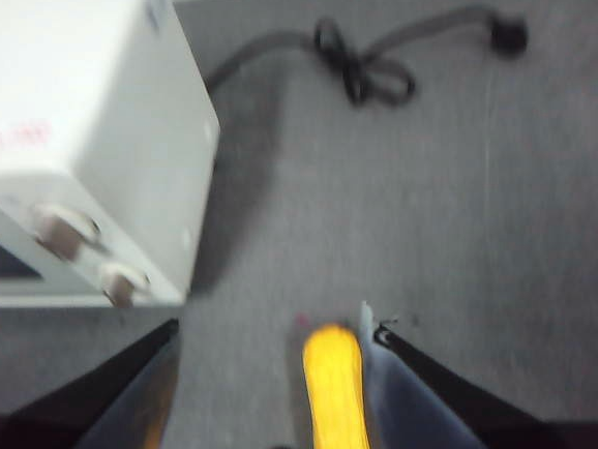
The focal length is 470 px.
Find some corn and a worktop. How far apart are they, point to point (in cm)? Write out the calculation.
Corn: at (337, 403), depth ~ 31.2 cm
Worktop: at (453, 232), depth ~ 40.5 cm
Gap across the image ~ 16.2 cm
Depth gap = 40.5 - 31.2 = 9.3 cm
Total distance = sqrt(gap across the image**2 + depth gap**2) = sqrt(16.2**2 + 9.3**2) = 18.7 cm
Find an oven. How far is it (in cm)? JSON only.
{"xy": [49, 128], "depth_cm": 25.1}
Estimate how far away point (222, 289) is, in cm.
41.5
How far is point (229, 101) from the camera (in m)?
0.540
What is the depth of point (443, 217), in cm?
41.4
